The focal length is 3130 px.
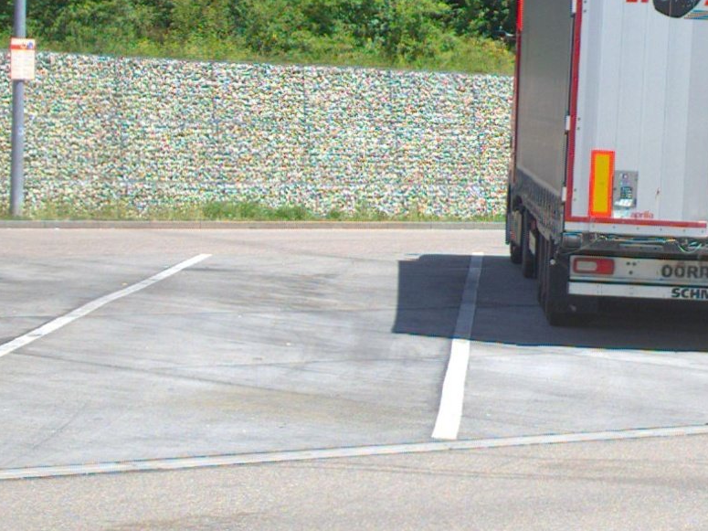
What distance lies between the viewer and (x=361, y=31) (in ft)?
187

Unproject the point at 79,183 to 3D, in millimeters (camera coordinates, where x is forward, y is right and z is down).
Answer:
(49413, -4312, -1276)

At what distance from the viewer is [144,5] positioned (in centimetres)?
5427

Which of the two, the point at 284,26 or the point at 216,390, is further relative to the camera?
the point at 284,26

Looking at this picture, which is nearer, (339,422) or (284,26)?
(339,422)

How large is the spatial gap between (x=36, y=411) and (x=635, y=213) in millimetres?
8285

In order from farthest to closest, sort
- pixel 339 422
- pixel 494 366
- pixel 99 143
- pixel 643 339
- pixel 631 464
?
pixel 99 143, pixel 643 339, pixel 494 366, pixel 339 422, pixel 631 464

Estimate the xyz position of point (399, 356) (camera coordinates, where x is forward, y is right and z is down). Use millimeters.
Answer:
(25017, 361, 727)

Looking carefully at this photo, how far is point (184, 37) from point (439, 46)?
19.9 ft

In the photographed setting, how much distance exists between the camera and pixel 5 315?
90.8 ft

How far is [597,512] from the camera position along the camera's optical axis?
1464 centimetres

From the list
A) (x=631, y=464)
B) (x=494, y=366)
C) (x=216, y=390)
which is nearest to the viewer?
(x=631, y=464)

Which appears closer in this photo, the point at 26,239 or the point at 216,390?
the point at 216,390

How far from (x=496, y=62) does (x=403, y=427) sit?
126 feet

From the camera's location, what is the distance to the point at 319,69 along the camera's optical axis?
2096 inches

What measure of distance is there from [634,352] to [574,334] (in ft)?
6.34

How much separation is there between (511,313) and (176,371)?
7945 mm

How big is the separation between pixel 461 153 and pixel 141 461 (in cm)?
3786

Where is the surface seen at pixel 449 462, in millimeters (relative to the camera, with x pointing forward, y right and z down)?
(17589, 533, 1101)

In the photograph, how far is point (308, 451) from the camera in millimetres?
18119

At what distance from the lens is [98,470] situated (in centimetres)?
1695

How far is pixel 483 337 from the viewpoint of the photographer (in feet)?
89.1

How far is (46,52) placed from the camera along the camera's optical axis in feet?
158
